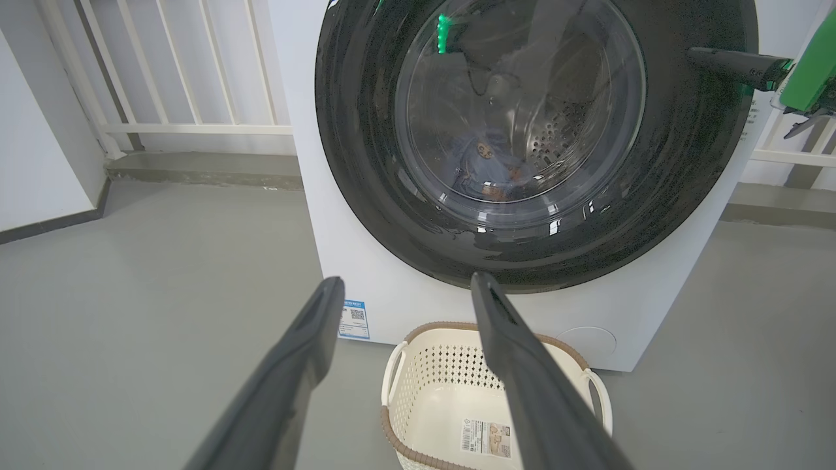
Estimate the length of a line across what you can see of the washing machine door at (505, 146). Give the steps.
True span ≈ 43.8 cm
Opposite edges: (323, 146), (735, 146)
Span in the image = 735 - 323 = 412 px
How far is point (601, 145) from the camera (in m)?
0.382
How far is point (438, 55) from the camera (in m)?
0.366
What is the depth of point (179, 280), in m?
0.834
